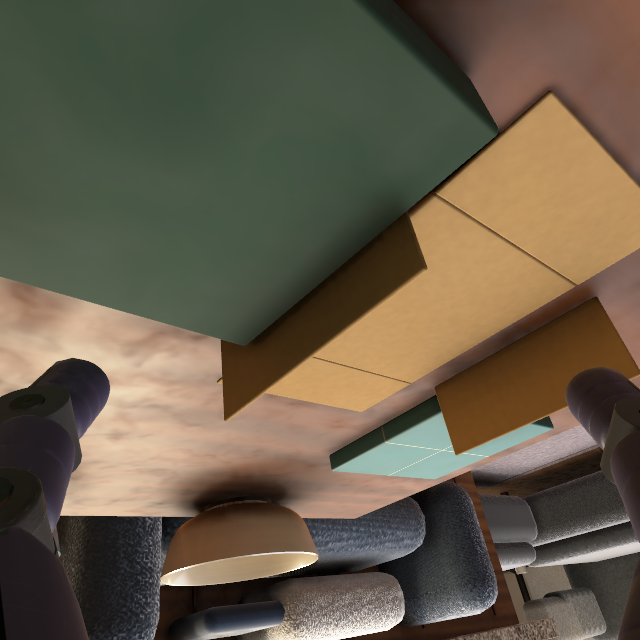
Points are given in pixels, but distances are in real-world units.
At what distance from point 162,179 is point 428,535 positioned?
156.3cm

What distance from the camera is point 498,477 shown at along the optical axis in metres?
3.609

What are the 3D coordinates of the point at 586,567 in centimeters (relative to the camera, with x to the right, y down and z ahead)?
(222.8, 206.9, 409.1)

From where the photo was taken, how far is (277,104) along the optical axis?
0.397ft

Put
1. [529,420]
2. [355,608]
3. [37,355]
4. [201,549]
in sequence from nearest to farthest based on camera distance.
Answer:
[37,355] < [529,420] < [201,549] < [355,608]

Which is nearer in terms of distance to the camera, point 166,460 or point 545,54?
point 545,54

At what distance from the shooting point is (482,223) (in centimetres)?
20.7

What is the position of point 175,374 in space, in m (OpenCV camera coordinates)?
(-0.082, 0.031, 0.278)

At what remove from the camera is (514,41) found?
0.479 ft

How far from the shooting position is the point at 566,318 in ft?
0.932

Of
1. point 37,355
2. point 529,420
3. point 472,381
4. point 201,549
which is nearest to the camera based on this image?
point 37,355

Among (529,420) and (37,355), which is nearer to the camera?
(37,355)

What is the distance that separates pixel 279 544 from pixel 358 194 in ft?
1.292

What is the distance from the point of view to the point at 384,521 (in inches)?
52.35

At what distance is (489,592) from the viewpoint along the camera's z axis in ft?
4.455

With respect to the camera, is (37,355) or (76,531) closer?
(37,355)

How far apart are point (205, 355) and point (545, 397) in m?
0.195

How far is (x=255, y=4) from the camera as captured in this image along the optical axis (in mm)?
102

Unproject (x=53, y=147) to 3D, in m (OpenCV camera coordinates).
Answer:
(-0.066, -0.043, 0.121)

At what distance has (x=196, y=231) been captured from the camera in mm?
152

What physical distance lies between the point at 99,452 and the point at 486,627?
189.1 cm

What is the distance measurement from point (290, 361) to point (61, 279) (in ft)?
0.276

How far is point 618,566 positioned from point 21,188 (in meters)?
4.943
